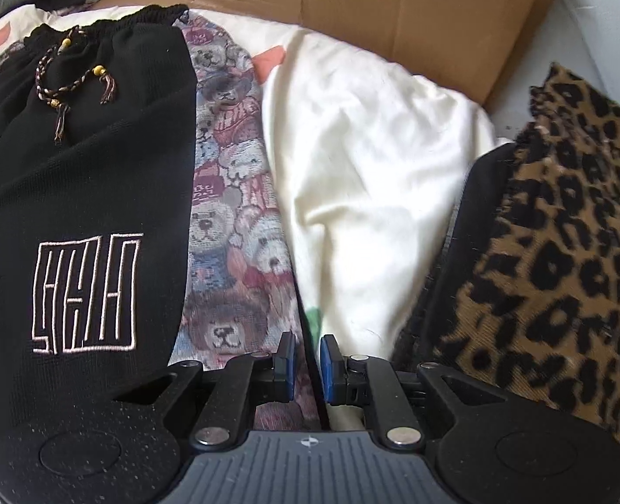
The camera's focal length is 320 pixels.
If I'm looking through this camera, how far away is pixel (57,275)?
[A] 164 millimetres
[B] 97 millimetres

A

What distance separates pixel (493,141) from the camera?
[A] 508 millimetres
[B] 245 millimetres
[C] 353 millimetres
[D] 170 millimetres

B

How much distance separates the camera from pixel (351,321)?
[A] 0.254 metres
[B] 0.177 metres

B

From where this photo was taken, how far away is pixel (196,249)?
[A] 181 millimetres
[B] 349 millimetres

A

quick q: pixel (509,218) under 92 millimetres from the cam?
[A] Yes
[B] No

B

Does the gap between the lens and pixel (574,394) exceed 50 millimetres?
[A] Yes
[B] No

A

